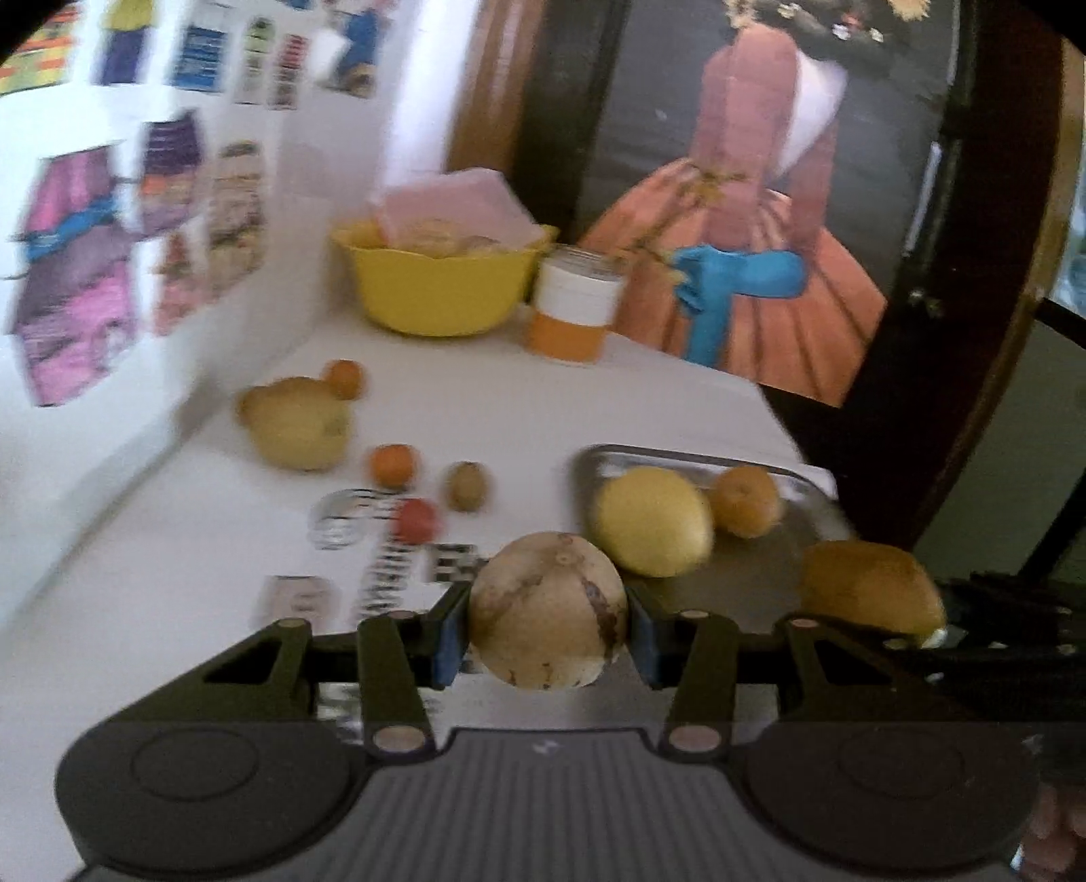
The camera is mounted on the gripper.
Query: What distance separates the yellow bowl from the camera?
Result: The yellow bowl is at a depth of 40.3 cm.
Query: What distance separates the pear from the camera?
Result: From where the picture was taken, the pear is about 14.4 cm away.
Query: Not the length, the width: how wide is the orange-white cup?
Result: The true width of the orange-white cup is 7.9 cm.
Query: How far away from the viewer does the round tan striped fruit at [548, 608] sit?
Result: The range from the camera to the round tan striped fruit at [548, 608] is 12.5 cm.
Query: Between the small orange and the large yellow-brown fruit at [298, 431], which is at greater depth?
Result: Of the small orange and the large yellow-brown fruit at [298, 431], the more remote from the camera is the small orange.
Query: Can you estimate how far the yellow lemon at [653, 520] is from the orange-white cup at [574, 313]?
Result: Taking depth into account, the orange-white cup and the yellow lemon are 27.2 cm apart.
